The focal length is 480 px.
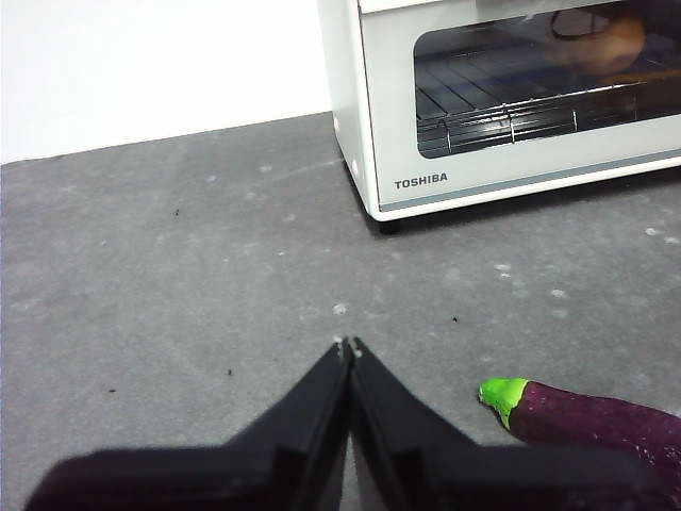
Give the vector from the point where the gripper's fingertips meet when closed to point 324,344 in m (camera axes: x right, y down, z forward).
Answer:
(-0.017, 0.028, 0.190)

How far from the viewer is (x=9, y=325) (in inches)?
14.80

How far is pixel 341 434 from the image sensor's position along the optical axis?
10.5 cm

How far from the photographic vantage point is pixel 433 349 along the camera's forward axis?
297 mm

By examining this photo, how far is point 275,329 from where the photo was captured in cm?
33.2

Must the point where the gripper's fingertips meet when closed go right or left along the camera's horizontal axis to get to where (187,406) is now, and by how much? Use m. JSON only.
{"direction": "left", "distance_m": 0.095}

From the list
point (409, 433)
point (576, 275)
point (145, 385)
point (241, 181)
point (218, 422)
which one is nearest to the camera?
point (409, 433)

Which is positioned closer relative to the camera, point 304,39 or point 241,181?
point 241,181

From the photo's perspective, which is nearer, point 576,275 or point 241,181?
point 576,275

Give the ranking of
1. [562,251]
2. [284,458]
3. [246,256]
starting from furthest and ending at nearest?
1. [246,256]
2. [562,251]
3. [284,458]

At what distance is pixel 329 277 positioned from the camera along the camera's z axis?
1.231 ft

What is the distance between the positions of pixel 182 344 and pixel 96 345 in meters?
0.065

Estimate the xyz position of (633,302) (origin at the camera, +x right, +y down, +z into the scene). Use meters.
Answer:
(0.181, 0.030, 0.309)

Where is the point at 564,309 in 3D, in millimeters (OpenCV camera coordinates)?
(139, 34, 312)

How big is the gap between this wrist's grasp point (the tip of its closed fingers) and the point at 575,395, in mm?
148

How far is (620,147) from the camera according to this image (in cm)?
38.3

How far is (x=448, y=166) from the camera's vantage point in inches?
14.56

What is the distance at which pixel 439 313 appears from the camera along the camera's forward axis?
32.4 cm

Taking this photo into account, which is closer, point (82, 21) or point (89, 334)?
point (89, 334)

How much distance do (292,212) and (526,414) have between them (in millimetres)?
310

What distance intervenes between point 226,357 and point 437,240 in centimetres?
19.2

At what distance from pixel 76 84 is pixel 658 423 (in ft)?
2.535

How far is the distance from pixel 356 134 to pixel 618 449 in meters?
0.267

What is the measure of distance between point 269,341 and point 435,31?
23.0cm

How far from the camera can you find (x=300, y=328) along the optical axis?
330 millimetres

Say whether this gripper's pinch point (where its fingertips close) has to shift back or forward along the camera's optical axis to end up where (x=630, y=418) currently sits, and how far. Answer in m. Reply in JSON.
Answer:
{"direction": "forward", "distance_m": 0.080}

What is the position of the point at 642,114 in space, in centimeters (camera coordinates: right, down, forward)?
(22.4, -10.8, 37.0)
